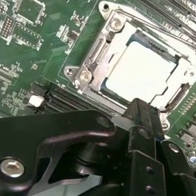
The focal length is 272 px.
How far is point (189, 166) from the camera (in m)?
0.117
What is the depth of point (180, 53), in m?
0.212
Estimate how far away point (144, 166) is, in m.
0.093
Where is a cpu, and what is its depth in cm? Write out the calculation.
Pixel: (141, 71)
Endpoints: (126, 100), (153, 51)
Size in pixels = √((153 - 126)² + (100 - 51)²) = 56 px
Physical size ≈ 4.4 cm
Distance = focal length · physical size / size in pixels = 272 · 4.4 / 56 = 21.4 cm
